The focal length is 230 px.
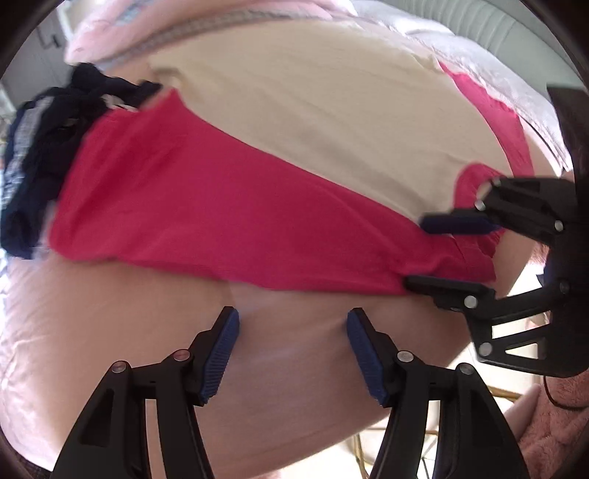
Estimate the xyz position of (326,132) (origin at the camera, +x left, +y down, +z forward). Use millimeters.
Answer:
(-32, -109, 189)

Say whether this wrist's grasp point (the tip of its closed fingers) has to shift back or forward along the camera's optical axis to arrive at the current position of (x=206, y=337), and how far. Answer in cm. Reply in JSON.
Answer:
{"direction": "back", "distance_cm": 3.9}

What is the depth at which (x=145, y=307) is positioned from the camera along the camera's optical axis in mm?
135

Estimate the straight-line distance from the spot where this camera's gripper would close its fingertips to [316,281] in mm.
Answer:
23

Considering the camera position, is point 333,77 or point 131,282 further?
point 333,77

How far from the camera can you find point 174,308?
0.14 metres

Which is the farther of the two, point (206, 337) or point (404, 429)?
point (206, 337)

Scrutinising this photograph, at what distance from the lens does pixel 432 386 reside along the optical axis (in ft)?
0.20

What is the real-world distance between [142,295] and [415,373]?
170 mm

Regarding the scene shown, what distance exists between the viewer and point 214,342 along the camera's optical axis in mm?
89

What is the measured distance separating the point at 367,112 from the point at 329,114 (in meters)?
0.04

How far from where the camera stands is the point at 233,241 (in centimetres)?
14.4

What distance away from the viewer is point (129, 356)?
0.400ft

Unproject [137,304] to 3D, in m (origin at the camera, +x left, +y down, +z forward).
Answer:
(0.113, 0.040, 0.135)

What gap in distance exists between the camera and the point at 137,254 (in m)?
0.14

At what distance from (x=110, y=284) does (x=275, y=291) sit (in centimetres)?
13.7

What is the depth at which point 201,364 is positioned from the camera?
0.07 metres

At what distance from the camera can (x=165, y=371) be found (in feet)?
0.21

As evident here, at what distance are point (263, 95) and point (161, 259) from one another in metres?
0.20

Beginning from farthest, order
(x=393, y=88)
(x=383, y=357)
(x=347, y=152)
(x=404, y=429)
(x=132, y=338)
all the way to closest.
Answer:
(x=393, y=88) > (x=347, y=152) > (x=132, y=338) > (x=383, y=357) > (x=404, y=429)

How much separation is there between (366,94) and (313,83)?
66 millimetres

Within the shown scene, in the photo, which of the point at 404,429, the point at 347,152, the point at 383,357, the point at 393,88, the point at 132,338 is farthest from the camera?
the point at 393,88

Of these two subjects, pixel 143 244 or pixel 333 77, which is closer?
pixel 143 244

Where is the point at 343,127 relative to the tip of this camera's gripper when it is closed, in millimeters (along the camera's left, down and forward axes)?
(-50, -153, 63)

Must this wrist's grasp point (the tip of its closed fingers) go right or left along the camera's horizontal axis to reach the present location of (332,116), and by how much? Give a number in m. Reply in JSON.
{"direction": "right", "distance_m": 0.041}

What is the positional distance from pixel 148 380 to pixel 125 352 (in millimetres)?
98

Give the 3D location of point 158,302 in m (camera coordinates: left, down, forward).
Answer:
(0.093, 0.037, 0.136)
